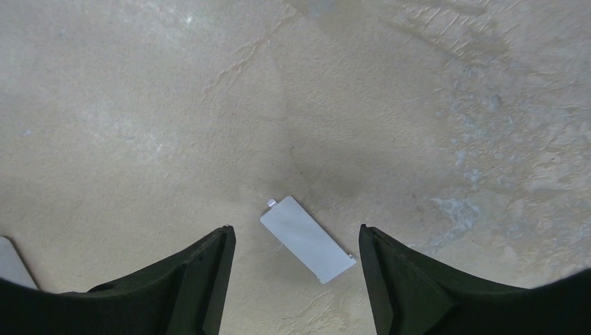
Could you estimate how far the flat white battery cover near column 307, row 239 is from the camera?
Close to 7.1 in.
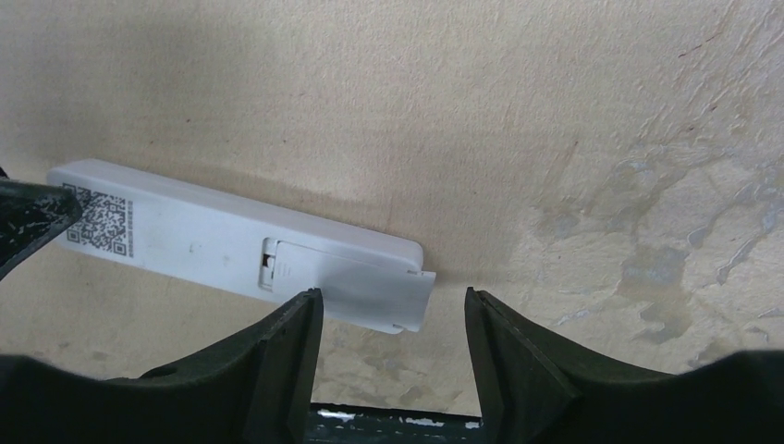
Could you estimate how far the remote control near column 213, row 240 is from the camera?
Close to 6.1 in.
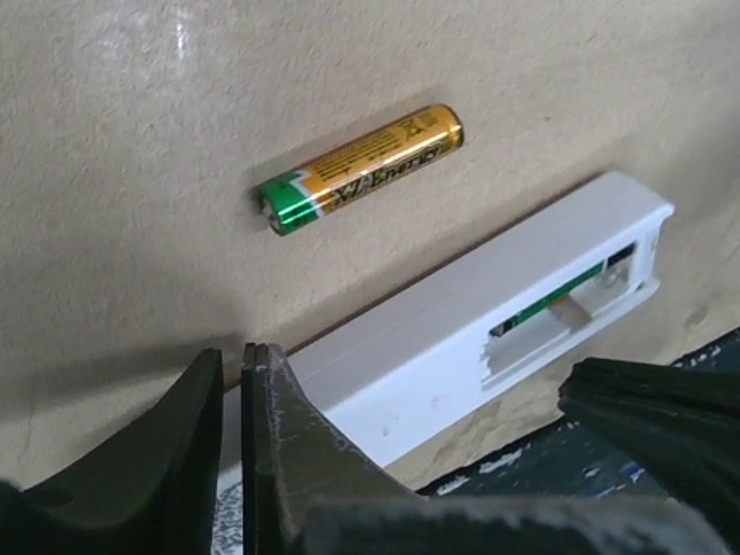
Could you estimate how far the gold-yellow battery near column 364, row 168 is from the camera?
Close to 5.2 in.
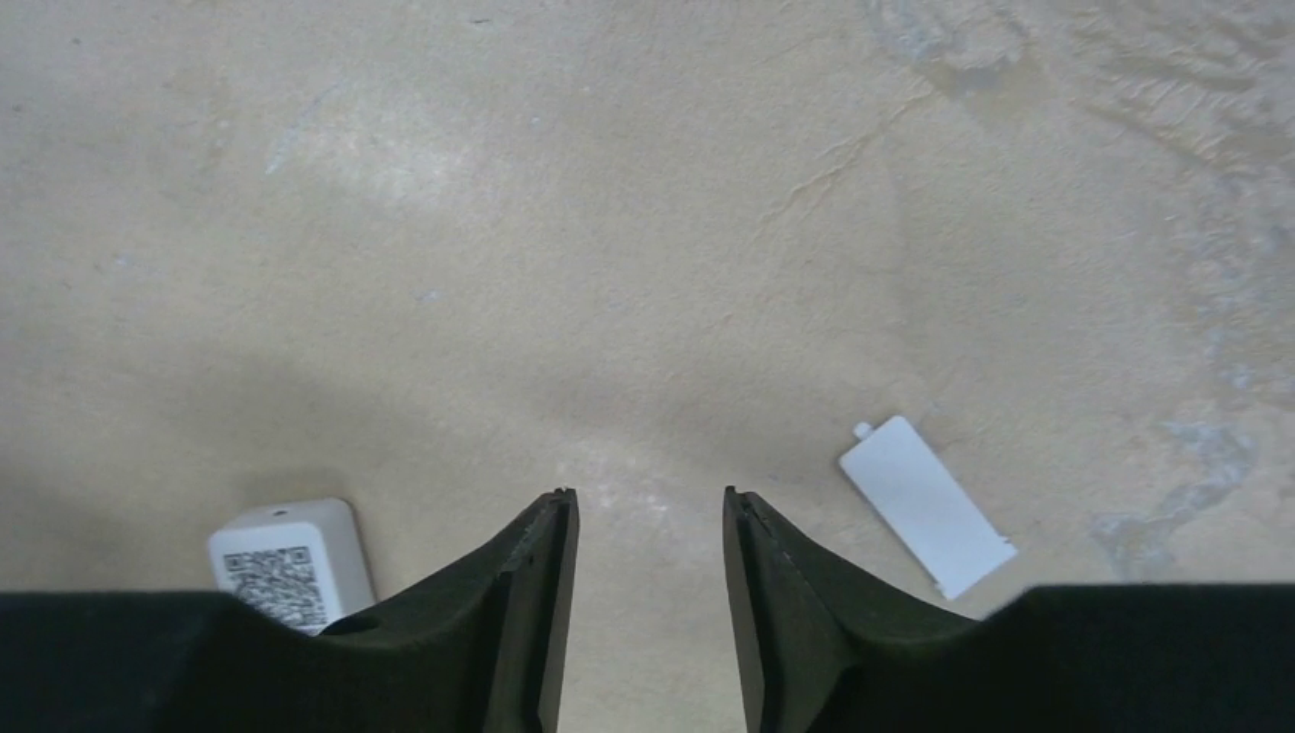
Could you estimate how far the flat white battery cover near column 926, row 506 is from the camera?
Close to 8.1 in.
